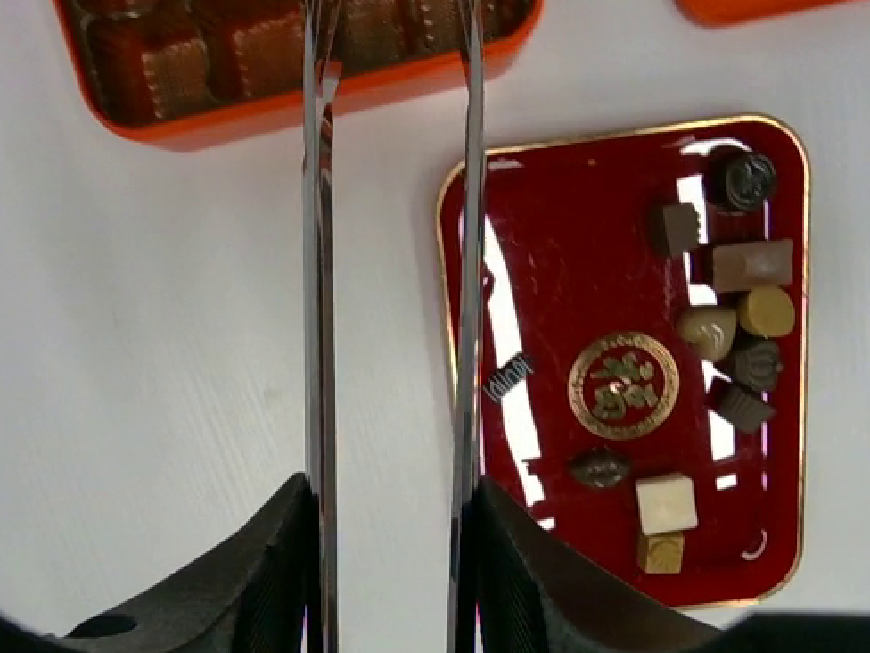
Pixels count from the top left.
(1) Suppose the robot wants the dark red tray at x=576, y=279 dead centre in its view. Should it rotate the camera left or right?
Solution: right
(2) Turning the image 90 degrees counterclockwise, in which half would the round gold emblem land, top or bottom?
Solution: top
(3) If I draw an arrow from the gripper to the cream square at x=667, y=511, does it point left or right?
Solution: right
